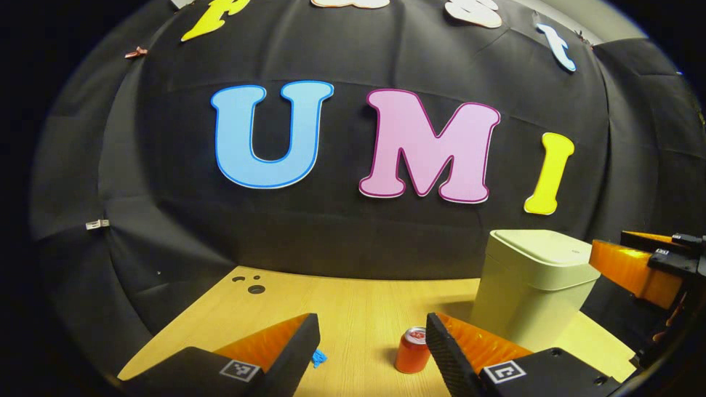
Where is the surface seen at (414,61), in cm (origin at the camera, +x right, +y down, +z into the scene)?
(15.1, -42.0, 50.7)

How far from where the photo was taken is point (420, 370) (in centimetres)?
31.2

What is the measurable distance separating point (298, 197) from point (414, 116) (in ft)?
1.249

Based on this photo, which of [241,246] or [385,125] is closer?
[385,125]

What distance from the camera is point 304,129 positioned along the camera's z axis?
1.809 feet

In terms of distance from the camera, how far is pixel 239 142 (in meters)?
0.556

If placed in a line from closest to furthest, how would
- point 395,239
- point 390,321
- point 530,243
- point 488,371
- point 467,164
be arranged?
point 488,371 → point 530,243 → point 390,321 → point 467,164 → point 395,239

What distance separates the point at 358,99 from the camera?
53.8 centimetres

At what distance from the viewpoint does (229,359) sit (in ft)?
0.222

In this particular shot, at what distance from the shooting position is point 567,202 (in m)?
0.540

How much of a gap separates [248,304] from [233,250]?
218 millimetres

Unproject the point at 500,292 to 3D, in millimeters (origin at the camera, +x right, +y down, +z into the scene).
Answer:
(257, 185, 317)

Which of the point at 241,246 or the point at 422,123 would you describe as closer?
the point at 422,123

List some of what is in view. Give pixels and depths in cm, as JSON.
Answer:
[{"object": "crumpled paper", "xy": [318, 358], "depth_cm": 35.2}, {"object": "bin", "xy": [532, 286], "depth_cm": 23.5}, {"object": "can", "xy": [412, 350], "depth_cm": 29.8}]

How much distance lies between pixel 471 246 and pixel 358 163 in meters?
0.425

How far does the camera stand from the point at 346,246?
647 millimetres

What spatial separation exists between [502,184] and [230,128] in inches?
30.44

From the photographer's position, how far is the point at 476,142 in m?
0.537
